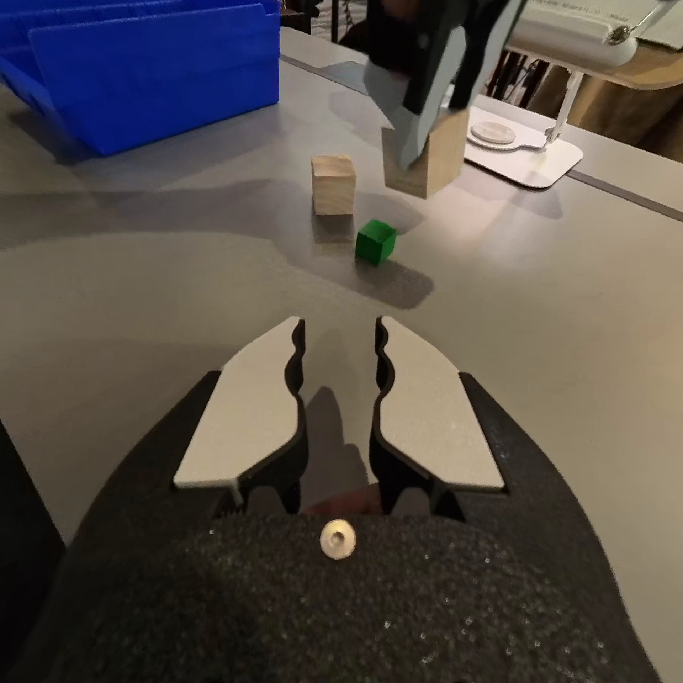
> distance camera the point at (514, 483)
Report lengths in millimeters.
62 millimeters
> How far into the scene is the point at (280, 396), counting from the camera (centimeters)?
8.3 centimeters
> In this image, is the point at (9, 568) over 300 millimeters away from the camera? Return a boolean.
false
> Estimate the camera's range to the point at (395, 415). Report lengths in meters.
0.078 meters
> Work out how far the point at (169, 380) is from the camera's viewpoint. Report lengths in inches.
7.3 inches
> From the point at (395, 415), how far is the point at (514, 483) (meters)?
0.030 meters
